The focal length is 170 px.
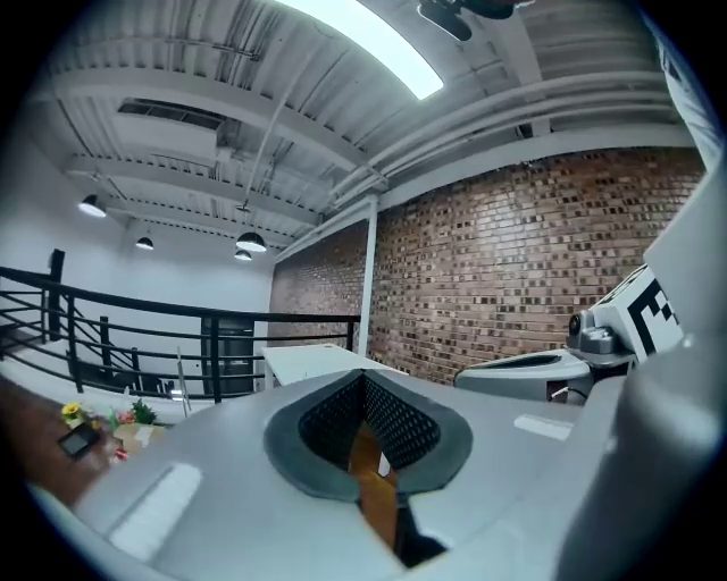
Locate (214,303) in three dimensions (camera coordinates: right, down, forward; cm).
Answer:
(-441.9, 48.9, 412.5)

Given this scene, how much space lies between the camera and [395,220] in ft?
6.490

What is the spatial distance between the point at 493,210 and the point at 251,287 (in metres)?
6.046

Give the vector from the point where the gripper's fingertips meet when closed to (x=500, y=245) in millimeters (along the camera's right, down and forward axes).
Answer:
(1066, -381, 1021)

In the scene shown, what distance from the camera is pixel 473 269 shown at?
1.287 meters

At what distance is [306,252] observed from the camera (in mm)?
3891

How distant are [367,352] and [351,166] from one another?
7.312 ft

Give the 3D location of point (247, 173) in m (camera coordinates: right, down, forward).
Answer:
(-1.833, -1.794, 2.097)

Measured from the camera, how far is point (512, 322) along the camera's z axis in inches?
39.94

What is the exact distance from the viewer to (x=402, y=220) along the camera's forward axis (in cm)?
190.0

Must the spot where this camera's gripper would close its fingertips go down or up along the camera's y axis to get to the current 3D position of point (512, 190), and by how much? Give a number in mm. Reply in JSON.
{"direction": "up", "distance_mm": 858}

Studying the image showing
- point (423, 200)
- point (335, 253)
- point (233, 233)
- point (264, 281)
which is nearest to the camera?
point (423, 200)

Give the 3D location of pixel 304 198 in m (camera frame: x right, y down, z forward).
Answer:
(-1.087, -1.645, 2.874)

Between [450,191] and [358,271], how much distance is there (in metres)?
1.497

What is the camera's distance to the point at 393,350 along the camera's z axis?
177.9 cm

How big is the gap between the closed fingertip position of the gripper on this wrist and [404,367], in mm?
1771

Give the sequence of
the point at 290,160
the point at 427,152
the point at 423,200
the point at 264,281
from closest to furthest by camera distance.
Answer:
the point at 427,152 → the point at 423,200 → the point at 290,160 → the point at 264,281

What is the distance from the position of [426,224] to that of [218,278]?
558.8 centimetres

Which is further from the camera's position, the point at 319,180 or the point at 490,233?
the point at 319,180

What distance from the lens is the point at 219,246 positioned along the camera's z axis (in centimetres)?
421.6

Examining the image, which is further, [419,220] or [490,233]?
[419,220]

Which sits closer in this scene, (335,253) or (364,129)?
(364,129)

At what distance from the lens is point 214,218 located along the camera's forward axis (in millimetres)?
3294

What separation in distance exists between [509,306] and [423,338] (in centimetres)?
79.9

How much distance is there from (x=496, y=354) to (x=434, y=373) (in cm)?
57.4

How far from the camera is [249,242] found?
7.432ft

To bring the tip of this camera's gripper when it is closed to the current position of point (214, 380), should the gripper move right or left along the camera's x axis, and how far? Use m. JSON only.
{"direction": "left", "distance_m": 1.265}
